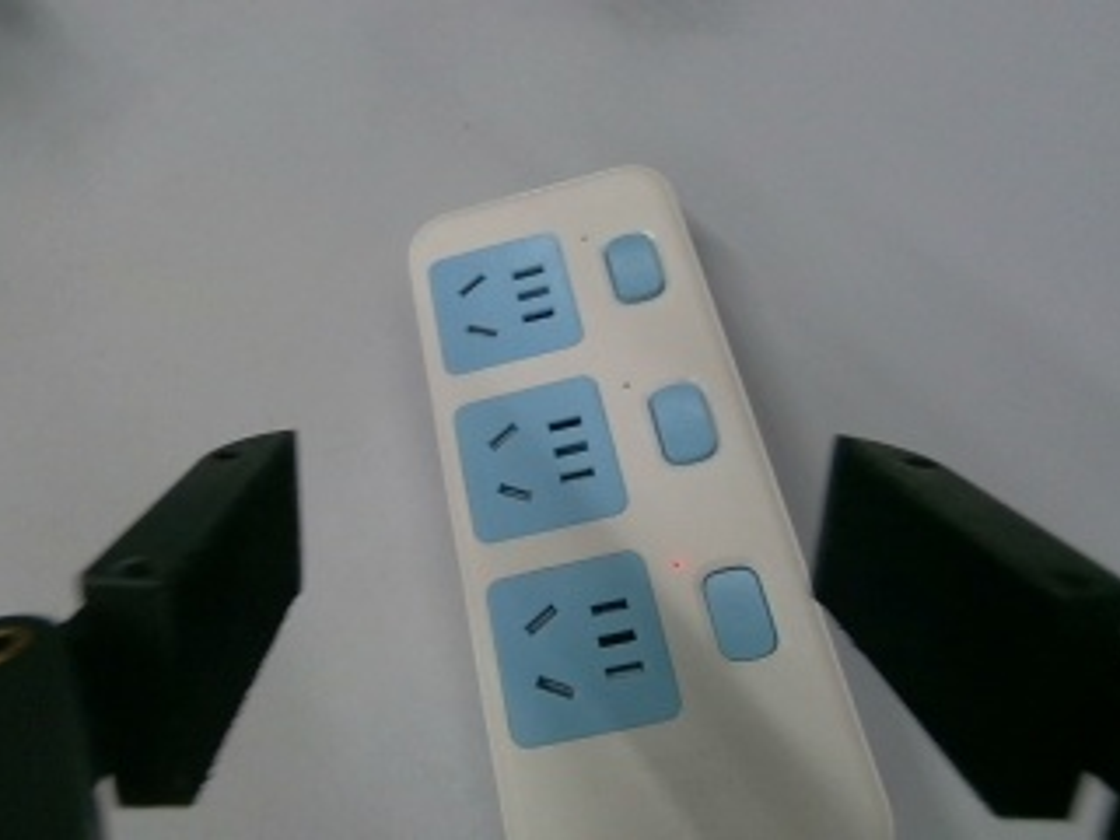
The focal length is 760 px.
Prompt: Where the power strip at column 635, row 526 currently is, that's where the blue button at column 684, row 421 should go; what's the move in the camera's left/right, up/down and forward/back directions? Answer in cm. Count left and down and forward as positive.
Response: [+1.2, +2.2, -0.6]

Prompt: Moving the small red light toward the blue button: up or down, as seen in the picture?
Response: up

